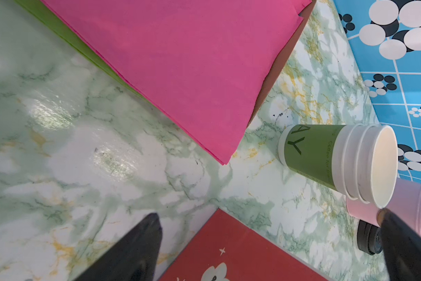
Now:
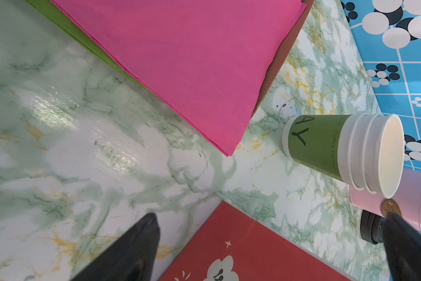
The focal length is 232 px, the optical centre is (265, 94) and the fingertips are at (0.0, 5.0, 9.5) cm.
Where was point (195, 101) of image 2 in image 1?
[193, 111]
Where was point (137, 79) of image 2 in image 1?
[137, 91]
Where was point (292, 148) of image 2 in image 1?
[288, 157]
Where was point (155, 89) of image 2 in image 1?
[154, 100]
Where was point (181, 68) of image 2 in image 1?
[179, 79]
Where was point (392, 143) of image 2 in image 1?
[386, 154]
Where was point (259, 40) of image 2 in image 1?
[256, 52]
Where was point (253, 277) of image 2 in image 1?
out of view
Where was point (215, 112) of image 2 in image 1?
[211, 122]
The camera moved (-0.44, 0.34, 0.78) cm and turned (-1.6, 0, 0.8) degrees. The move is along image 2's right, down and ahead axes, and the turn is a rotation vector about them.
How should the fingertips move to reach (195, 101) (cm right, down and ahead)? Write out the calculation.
In image 1: (193, 111)
Lens distortion: small
Corrected for the turn = (193, 111) rotated by (1.6, 0, -0.8) degrees = (193, 105)
Parallax in y = 105 - 101 = 4 px, too small to triangulate
Depth by eye ≈ 17.3 cm
Right of the camera = (x - centre x) * depth / focal length = (195 - 265) * 17.3 / 232 = -5.2 cm
Down from the camera = (y - centre y) * depth / focal length = (101 - 94) * 17.3 / 232 = 0.5 cm
From the fingertips = (right, down, depth) - fingertips = (-5.2, 0.5, 17.3) - (0.0, 5.0, 9.5) = (-5.2, -4.5, 7.8) cm
Is that point where the fingertips would close? no
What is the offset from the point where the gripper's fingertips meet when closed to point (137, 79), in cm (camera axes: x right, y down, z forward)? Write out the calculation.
In image 1: (137, 91)
Lens distortion: small
Corrected for the turn = (137, 91) rotated by (1.6, 0, -0.8) degrees = (137, 86)
Parallax in y = 86 - 79 = 7 px, too small to triangulate
Depth by eye ≈ 14.2 cm
Right of the camera = (x - centre x) * depth / focal length = (137 - 265) * 14.2 / 232 = -7.8 cm
Down from the camera = (y - centre y) * depth / focal length = (79 - 94) * 14.2 / 232 = -0.9 cm
From the fingertips = (right, down, depth) - fingertips = (-7.8, -0.9, 14.2) - (0.0, 5.0, 9.5) = (-7.8, -5.9, 4.7) cm
Is that point where the fingertips would close? no
